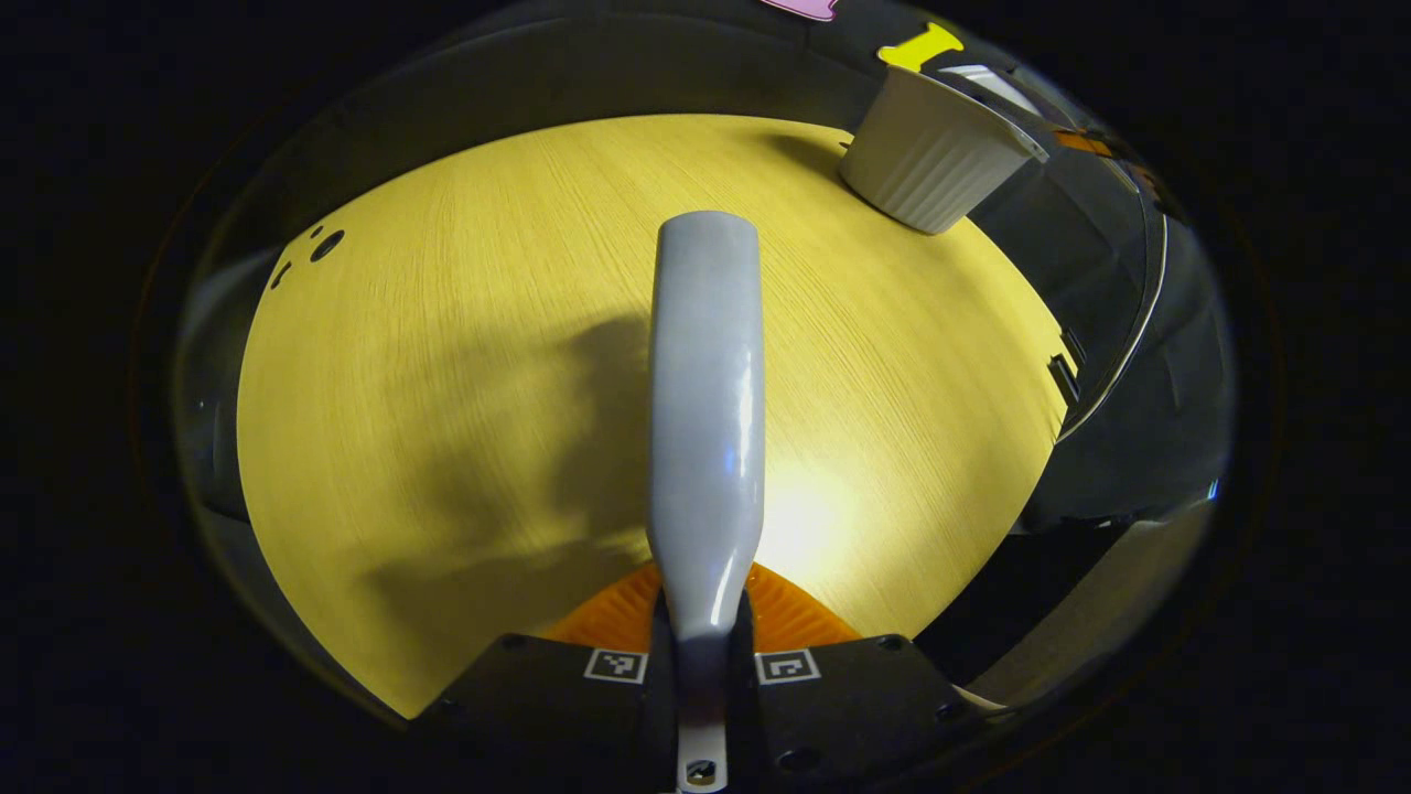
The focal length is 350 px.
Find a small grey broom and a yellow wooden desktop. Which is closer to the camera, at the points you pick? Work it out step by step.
Small grey broom: at (707, 397), depth ≈ 9.9 cm
Yellow wooden desktop: at (441, 364), depth ≈ 15.3 cm
Compare the depths: 9.9 < 15.3
Closer: small grey broom
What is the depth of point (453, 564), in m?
0.124
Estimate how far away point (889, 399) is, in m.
0.198
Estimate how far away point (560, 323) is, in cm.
17.2
